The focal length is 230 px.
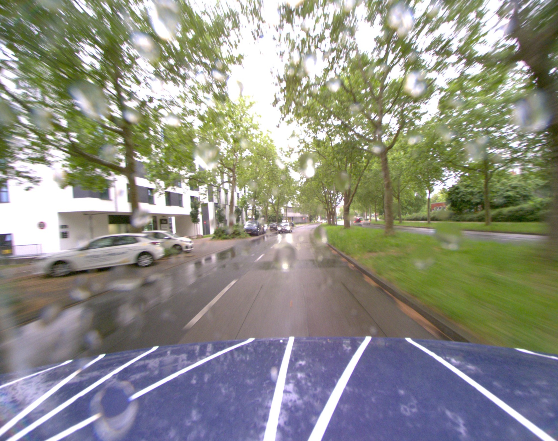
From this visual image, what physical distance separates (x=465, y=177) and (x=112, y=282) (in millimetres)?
32073

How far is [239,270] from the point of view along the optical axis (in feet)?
27.6

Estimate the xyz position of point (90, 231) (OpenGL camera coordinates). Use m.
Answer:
(-19.80, -1.23, -25.32)

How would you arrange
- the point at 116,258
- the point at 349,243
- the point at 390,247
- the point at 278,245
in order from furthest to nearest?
the point at 278,245, the point at 349,243, the point at 390,247, the point at 116,258

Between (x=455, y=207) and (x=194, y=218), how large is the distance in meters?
43.5

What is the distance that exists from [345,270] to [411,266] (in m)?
2.51

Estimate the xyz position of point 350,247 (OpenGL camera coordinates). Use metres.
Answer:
(4.02, -1.50, -12.39)

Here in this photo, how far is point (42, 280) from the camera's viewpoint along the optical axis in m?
9.02

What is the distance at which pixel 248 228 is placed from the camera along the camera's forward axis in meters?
29.0

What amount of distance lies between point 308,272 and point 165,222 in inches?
1342

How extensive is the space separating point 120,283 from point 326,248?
37.2 ft

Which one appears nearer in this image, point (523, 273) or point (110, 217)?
point (523, 273)

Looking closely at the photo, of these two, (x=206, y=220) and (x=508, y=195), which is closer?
(x=508, y=195)

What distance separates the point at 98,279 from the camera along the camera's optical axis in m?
8.63

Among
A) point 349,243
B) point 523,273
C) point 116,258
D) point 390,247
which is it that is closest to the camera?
point 523,273

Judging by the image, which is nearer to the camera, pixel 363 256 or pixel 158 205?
pixel 363 256

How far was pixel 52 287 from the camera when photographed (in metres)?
7.85

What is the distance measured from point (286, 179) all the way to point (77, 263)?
97.8 feet

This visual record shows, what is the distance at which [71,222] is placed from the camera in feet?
77.4

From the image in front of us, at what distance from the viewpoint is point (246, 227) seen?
29.0 meters

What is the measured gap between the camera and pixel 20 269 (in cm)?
1217

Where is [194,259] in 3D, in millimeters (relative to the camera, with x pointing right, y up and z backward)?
(-4425, -2050, -12306)

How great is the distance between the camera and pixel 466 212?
40.4 m
